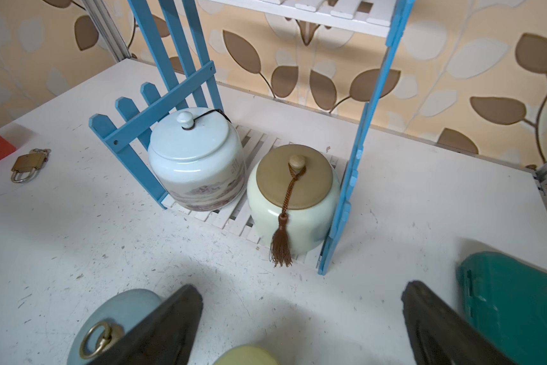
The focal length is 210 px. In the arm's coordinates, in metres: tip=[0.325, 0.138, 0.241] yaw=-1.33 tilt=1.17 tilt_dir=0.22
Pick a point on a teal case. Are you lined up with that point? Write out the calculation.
Teal case: at (536, 315)
Where the gripper would land if lowered vertically: (290, 345)
Gap right in the image ≈ 0.295 m
Gap up in the image ≈ 0.026 m
Image right, in the arm's axes = (cos(yaw), sin(yaw)) = (cos(-1.33), sin(-1.33)) = (0.238, -0.971)
Image up, in the arm's axes = (-sin(yaw), cos(yaw)) = (0.971, 0.238)
Move = gap right × image right + gap up × image up = 0.295 × (0.238, -0.971) + 0.026 × (0.971, 0.238) = (0.095, -0.280) m
New position = tip + move = (0.325, 0.138) + (0.095, -0.280) = (0.420, -0.142) m
Length of the move = √(0.095² + (-0.280)²) = 0.296 m
Lined up (within 0.02 m)? 0.296 ≥ 0.02, so no
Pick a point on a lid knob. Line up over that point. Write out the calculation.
Lid knob: at (184, 118)
Where the gripper would land if lowered vertically: (290, 345)
Gap right in the image ≈ -0.148 m
Gap up in the image ≈ 0.207 m
Image right, in the arm's axes = (cos(yaw), sin(yaw)) = (cos(-1.33), sin(-1.33)) = (0.238, -0.971)
Image up, in the arm's axes = (-sin(yaw), cos(yaw)) = (0.971, 0.238)
Move = gap right × image right + gap up × image up = -0.148 × (0.238, -0.971) + 0.207 × (0.971, 0.238) = (0.166, 0.193) m
New position = tip + move = (0.325, 0.138) + (0.166, 0.193) = (0.491, 0.331) m
Length of the move = √(0.166² + 0.193²) = 0.255 m
Lined up before moving (within 0.02 m)? 0.255 ≥ 0.02, so no
